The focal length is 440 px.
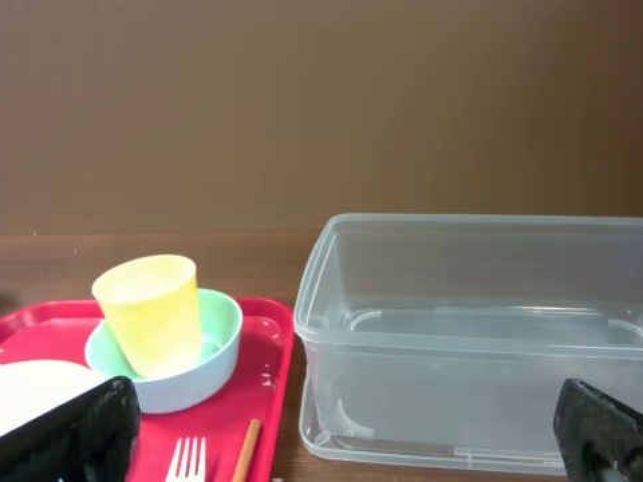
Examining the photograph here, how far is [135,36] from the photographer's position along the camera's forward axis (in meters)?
0.541

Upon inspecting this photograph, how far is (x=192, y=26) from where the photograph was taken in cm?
53.0

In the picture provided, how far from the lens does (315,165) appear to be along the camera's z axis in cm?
59.5

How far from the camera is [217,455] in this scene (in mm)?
297

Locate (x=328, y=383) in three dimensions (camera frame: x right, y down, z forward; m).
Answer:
(0.005, 0.091, 0.276)

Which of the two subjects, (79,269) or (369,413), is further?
(79,269)

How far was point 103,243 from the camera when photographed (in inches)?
24.97

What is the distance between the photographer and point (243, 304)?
44.6 cm

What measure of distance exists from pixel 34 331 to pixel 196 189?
26.5 cm

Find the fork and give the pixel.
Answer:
(188, 461)

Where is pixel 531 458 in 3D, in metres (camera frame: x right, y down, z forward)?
(0.137, 0.142, 0.274)

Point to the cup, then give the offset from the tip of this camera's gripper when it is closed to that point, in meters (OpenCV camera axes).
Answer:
(152, 308), offset (-0.128, 0.014, 0.227)

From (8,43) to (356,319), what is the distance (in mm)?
548

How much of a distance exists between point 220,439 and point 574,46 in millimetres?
561

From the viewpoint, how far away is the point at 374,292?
17.40 inches

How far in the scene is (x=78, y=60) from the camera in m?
0.560

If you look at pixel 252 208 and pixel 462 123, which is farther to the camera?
pixel 252 208

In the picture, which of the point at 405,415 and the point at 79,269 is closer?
the point at 405,415

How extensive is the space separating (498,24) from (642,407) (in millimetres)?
437
